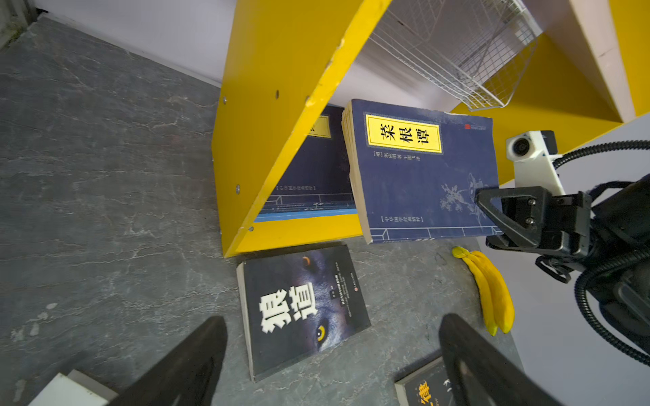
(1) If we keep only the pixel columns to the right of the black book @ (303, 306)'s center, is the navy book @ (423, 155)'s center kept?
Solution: Yes
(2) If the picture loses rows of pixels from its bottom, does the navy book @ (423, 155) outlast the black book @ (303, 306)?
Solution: Yes
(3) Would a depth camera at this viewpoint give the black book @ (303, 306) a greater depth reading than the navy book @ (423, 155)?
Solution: Yes
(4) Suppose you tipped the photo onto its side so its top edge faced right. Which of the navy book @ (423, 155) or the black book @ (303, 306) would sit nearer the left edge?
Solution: The black book
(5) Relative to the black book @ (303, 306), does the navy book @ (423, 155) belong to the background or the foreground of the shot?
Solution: The foreground
